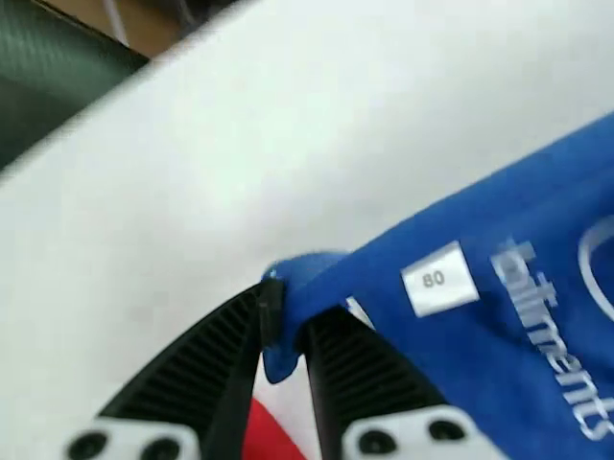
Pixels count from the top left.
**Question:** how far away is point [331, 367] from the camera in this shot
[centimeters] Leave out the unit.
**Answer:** 9.3

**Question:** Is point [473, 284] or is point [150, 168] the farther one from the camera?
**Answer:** point [150, 168]

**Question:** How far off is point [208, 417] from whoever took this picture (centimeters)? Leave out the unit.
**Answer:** 8.0

